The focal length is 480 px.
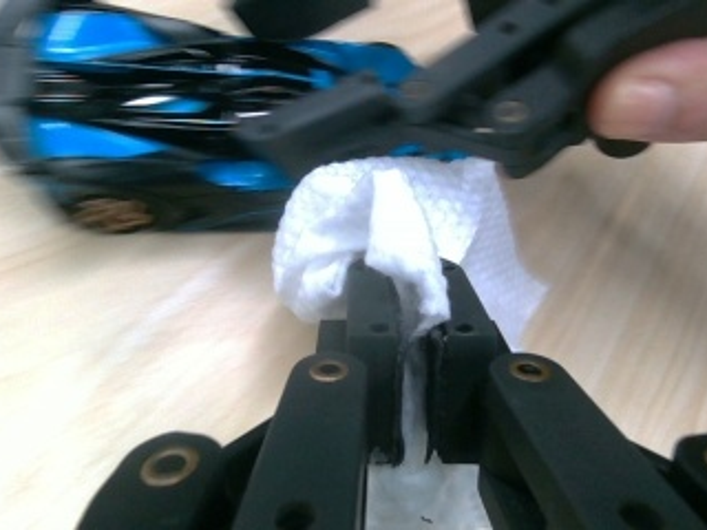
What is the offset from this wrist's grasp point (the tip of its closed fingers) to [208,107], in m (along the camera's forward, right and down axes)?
(0.020, -0.051, -0.052)

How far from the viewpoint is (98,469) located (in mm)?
117

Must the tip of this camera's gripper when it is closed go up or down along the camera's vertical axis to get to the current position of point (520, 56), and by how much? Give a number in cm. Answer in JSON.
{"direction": "up", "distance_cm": 5.2}

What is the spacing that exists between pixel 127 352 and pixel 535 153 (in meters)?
0.115

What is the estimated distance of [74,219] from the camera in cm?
13.3

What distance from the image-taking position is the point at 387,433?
0.073m

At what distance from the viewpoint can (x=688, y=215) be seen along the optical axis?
22.6cm

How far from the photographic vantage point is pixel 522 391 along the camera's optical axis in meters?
0.060

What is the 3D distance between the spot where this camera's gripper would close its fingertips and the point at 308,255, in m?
0.026

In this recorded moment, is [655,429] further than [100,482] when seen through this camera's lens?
Yes

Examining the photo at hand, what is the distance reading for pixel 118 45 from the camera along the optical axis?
0.137 meters

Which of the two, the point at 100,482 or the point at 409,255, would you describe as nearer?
the point at 409,255

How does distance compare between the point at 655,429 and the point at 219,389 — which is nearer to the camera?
the point at 219,389

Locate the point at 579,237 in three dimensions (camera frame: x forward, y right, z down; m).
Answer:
(0.198, 0.094, -0.011)

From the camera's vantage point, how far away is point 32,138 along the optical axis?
0.380 feet

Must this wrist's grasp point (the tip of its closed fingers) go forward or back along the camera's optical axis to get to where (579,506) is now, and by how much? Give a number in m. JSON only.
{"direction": "back", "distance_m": 0.067}

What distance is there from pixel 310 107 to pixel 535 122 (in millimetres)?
51

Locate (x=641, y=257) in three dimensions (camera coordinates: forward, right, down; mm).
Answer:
(204, 124, -3)

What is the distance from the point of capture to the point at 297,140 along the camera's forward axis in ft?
0.371

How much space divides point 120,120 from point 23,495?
9.5cm

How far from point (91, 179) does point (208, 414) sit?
0.067m

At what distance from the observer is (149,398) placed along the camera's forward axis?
127 mm

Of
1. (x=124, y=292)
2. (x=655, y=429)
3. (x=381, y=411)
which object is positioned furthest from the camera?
(x=655, y=429)

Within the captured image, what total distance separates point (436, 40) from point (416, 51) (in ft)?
0.052

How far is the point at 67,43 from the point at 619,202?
0.716ft

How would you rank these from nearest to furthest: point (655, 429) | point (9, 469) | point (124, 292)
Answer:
point (9, 469) → point (124, 292) → point (655, 429)

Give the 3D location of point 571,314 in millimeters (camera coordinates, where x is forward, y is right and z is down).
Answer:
(180, 82, 19)
